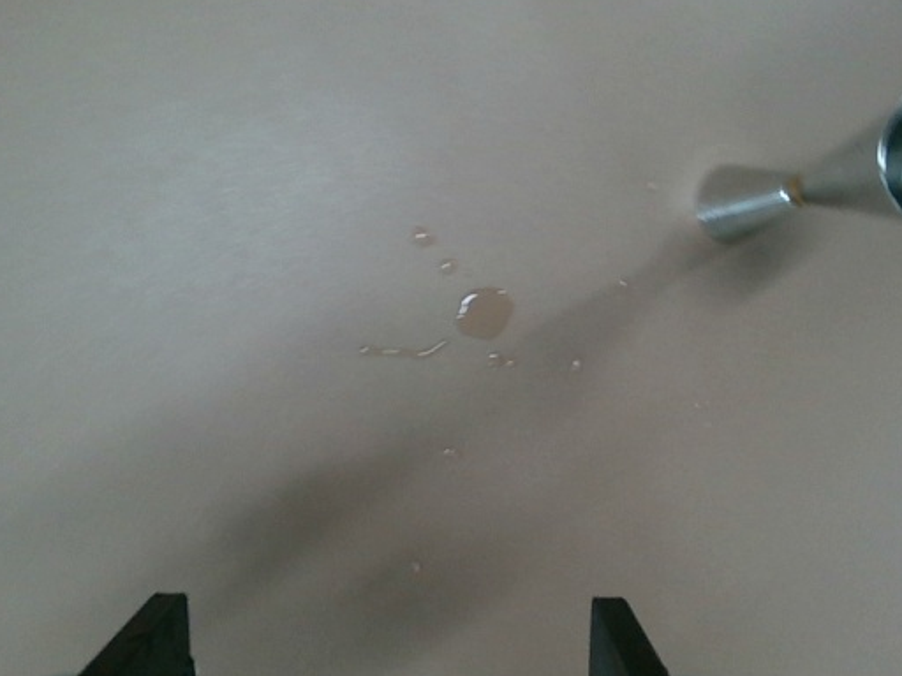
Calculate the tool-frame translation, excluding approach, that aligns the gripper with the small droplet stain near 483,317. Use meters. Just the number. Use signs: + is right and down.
(0.032, -0.064)

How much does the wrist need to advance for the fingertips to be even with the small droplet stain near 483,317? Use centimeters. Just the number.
16.0

